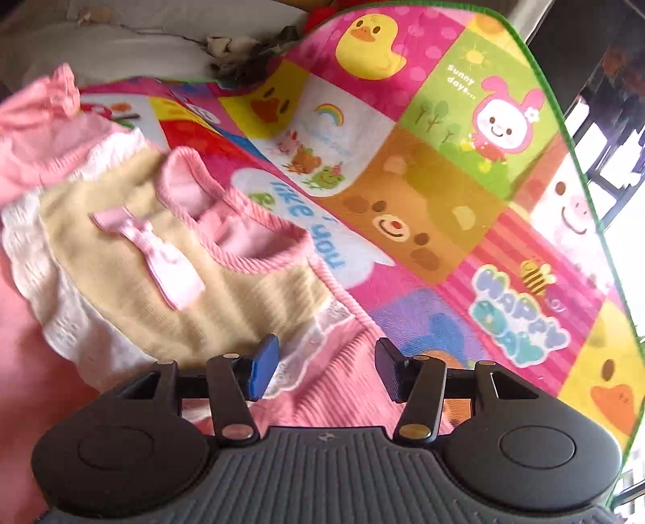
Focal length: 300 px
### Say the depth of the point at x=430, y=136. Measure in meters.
I'd say 0.369 m.

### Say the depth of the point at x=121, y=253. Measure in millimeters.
Around 126 mm.

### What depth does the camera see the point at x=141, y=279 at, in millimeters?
125 mm.

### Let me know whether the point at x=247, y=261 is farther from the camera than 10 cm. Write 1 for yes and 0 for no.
1

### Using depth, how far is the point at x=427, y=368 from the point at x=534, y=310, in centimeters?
I'd say 31.0 cm.

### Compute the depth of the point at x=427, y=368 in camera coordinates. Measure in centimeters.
It's 8.9 cm away.

